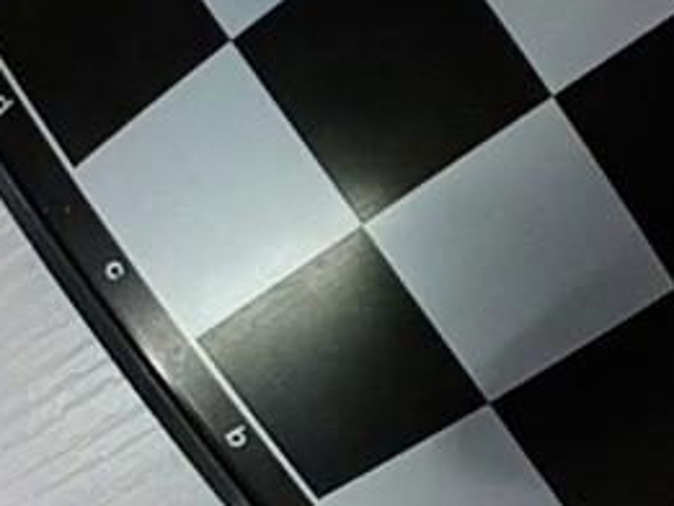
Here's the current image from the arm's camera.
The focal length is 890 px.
sensor-to-point (633, 298) distance: 12 cm
camera depth of point (130, 42): 12 cm
camera-to-point (427, 362) distance: 13 cm
distance between point (65, 481) and point (130, 42): 9 cm
point (633, 298) to point (275, 104) dist: 6 cm
